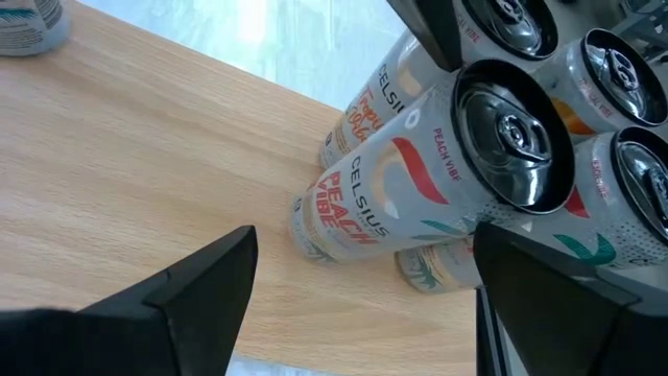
The distance from the peach can @ (418,178) to the point at (118,163) is 18.6 centimeters.
The peach can @ (418,178) sits 12.9 centimeters from the camera.
As far as I can tell, the point at (200,147) is 23.2 centimeters from the camera.
The camera's distance to the point at (118,163) comes out to 20.9 centimeters.
The distance between the lens and the point at (252,86) is 26.2 centimeters.
The z-distance from the camera to the point at (195,274) is 7.1 centimeters.
The z-distance from the camera to the point at (504,237) is 9.2 centimeters.
